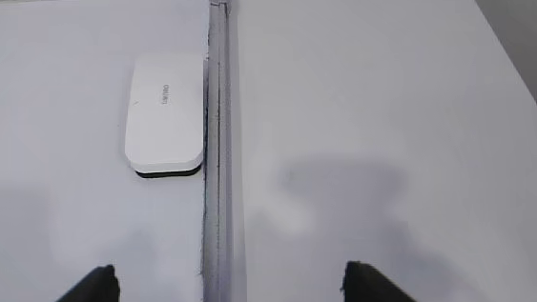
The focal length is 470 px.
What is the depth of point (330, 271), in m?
0.34
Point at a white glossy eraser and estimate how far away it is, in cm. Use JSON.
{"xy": [165, 125], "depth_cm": 38.6}
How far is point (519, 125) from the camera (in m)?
0.41
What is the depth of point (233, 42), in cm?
49.5
